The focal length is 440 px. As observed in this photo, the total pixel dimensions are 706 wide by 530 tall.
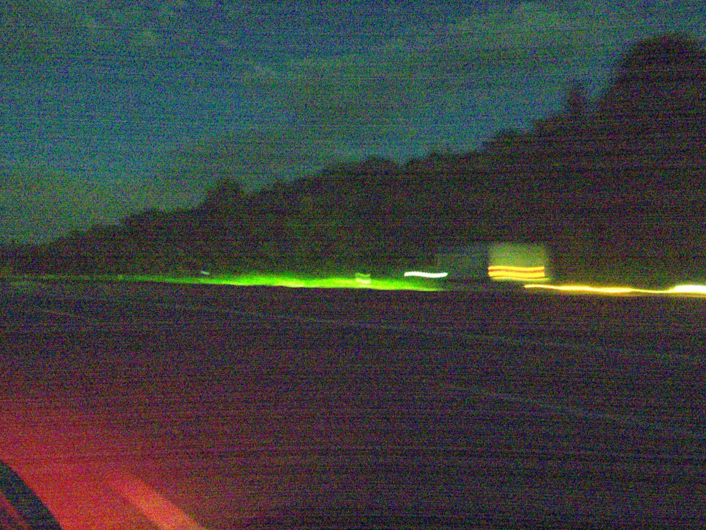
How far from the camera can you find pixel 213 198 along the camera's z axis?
200 feet

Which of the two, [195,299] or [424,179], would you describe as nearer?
[195,299]

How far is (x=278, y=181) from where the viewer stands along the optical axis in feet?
166

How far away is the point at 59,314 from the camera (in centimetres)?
1631

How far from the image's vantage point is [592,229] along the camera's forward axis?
31458 millimetres

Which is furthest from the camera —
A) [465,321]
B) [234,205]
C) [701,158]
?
[234,205]

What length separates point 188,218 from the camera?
63.2 m

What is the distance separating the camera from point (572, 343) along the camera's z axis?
320 inches

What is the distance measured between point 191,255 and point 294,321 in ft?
187

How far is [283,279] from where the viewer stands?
159 feet

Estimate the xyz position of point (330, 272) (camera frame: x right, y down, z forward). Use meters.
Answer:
(-2.29, 0.73, 45.47)

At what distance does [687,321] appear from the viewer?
7707mm

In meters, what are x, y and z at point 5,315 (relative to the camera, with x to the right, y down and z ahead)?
(-12.94, 1.81, 16.63)

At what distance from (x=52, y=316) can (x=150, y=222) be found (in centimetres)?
5556

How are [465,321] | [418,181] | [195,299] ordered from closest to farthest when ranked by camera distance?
[465,321]
[195,299]
[418,181]

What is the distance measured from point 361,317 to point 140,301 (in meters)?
14.7

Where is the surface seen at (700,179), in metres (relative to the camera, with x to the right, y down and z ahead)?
(18.52, -4.43, 23.08)

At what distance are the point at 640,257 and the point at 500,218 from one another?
364 inches

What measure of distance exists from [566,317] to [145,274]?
240 feet

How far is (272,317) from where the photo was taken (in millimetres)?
13598

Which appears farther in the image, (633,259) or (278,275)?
(278,275)

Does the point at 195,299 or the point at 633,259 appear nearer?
the point at 195,299

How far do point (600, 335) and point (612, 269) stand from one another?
76.5 ft
